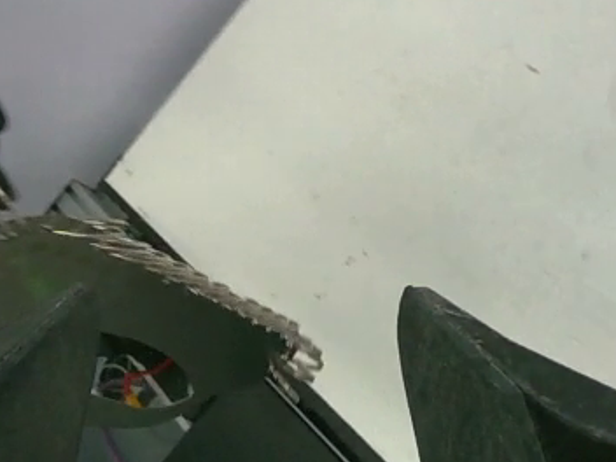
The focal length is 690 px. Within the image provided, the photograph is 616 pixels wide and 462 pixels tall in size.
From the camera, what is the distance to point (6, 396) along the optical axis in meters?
0.092

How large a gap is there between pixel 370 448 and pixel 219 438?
0.149 metres

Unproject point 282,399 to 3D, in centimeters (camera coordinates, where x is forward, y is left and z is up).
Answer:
(62.0, 2.3, -15.0)

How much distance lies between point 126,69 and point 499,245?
530mm

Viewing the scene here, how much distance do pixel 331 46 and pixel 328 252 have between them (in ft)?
0.823

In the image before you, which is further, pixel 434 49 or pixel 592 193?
pixel 434 49

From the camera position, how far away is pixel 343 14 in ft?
2.544

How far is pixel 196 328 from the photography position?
0.584 feet

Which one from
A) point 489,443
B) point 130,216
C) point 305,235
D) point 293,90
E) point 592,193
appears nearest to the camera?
point 489,443

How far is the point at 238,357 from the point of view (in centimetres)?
18.1

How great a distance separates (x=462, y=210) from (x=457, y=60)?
0.532ft

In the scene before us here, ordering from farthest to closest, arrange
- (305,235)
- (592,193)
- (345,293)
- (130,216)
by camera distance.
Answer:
(130,216) > (305,235) > (345,293) > (592,193)

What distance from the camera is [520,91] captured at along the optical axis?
0.624m

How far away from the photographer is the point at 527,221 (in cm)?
57.6

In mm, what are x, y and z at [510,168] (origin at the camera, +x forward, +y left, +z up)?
(601, -172, 54)

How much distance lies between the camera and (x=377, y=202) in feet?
2.146

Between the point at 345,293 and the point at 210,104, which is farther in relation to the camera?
the point at 210,104

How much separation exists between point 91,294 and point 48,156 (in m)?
0.775

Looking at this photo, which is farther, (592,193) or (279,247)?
(279,247)

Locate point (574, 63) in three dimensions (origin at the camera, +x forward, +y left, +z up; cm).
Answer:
(60.9, -23.1, 14.6)

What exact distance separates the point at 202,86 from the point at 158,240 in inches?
8.15

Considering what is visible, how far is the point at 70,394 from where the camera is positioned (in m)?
0.124

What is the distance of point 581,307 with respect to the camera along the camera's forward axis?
0.529 meters
